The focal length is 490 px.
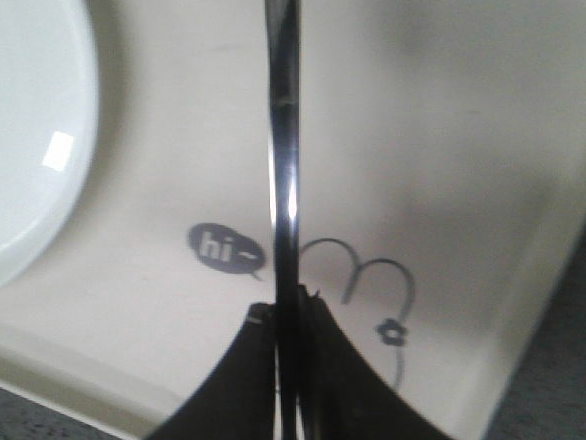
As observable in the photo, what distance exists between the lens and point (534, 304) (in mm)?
191

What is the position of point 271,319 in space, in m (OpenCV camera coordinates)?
(-0.005, 0.021, 0.103)

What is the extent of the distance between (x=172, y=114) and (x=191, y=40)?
0.028 meters

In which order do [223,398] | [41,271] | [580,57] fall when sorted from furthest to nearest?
1. [41,271]
2. [580,57]
3. [223,398]

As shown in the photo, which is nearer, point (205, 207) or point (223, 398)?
point (223, 398)

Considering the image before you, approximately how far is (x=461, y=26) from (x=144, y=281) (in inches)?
6.03

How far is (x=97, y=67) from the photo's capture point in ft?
0.584

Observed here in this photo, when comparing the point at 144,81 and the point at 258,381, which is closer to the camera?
the point at 258,381

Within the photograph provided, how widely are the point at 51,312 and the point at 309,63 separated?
0.144 meters

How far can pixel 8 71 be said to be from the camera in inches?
7.24

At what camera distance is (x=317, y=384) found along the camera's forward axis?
81 millimetres

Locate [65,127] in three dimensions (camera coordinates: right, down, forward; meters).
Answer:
(-0.085, -0.034, 0.180)

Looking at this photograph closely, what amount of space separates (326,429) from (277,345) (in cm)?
3.5

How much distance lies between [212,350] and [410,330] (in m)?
0.080

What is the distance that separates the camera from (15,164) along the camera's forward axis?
0.622 ft

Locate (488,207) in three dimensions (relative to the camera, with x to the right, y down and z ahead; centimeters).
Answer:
(7.3, -0.5, 18.5)

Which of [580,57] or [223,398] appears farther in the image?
[580,57]

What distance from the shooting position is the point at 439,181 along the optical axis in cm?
18.4

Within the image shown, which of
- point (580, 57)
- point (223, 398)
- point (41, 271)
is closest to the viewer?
point (223, 398)

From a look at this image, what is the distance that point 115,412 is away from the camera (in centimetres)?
20.9

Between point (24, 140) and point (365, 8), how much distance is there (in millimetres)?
138

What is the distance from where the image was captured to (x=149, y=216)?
7.57 inches

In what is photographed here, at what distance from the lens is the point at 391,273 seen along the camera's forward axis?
0.629 feet
